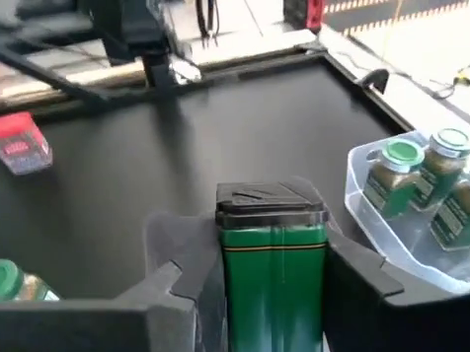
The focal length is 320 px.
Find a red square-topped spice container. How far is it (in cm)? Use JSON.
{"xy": [11, 133], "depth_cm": 49.9}
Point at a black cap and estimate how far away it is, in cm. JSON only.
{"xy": [255, 203], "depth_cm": 8.8}
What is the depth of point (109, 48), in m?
0.92
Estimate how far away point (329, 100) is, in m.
0.65
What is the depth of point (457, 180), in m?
0.36
